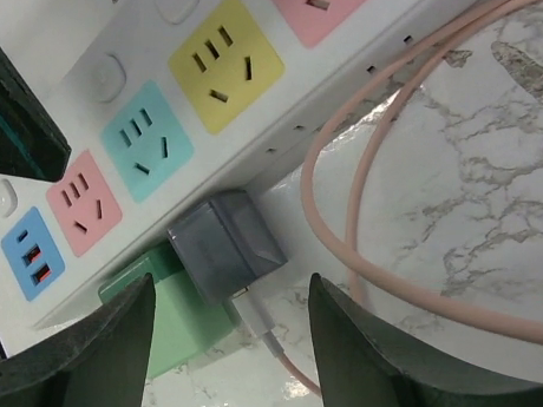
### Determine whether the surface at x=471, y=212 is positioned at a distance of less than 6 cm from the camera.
no

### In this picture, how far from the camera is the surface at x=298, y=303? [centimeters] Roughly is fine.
18 cm

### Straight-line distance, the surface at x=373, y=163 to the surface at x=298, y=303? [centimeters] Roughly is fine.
6 cm

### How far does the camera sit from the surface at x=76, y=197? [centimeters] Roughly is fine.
19 cm

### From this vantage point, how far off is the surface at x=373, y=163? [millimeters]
165 mm

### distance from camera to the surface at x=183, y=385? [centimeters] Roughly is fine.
21 cm

